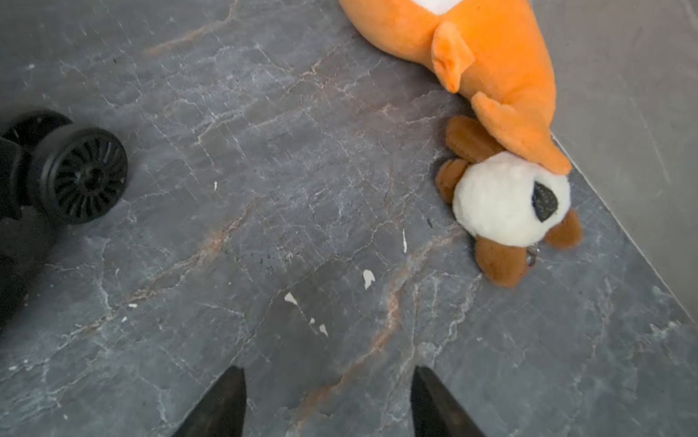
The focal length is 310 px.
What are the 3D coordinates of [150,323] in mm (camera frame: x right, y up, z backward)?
(-107, -52, -161)

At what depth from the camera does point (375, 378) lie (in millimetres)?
168

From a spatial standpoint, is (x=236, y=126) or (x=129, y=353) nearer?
(x=129, y=353)

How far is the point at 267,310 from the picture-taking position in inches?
6.79

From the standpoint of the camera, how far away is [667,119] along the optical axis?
243 mm

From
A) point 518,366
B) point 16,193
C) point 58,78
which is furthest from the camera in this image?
point 58,78

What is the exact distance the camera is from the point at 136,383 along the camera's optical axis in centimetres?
15.1

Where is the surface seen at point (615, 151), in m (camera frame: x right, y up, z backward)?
(0.230, 0.055, -0.275)

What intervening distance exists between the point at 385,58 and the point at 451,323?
20.5 centimetres

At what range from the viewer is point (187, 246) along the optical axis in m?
0.18

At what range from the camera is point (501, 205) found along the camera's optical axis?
18.5cm

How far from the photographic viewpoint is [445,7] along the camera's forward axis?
19.5 cm

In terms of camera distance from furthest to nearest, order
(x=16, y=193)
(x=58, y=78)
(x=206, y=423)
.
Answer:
1. (x=58, y=78)
2. (x=16, y=193)
3. (x=206, y=423)

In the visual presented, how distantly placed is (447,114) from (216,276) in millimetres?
204

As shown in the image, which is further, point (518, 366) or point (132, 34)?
point (132, 34)

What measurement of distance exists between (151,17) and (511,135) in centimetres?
29.6

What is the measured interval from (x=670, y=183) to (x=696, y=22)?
10.6cm

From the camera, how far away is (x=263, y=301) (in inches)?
6.84

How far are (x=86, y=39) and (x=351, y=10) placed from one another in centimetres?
21.3

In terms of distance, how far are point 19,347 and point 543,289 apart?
0.969 ft

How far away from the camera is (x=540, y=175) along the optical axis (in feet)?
0.61

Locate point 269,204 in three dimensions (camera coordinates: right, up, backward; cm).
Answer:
(-5.3, 0.9, -19.7)

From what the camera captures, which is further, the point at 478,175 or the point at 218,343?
the point at 478,175
